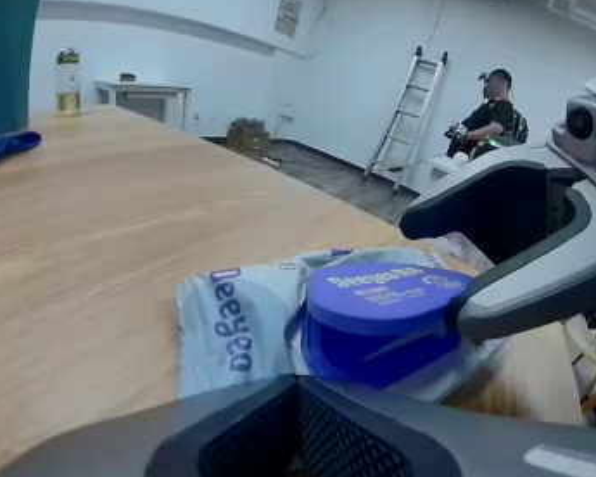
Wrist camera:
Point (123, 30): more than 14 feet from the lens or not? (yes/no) no
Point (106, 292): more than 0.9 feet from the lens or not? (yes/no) no
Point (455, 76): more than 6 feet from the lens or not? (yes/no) yes
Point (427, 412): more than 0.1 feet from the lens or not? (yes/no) yes
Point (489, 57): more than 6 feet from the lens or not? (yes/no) yes
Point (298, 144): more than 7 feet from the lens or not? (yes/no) yes
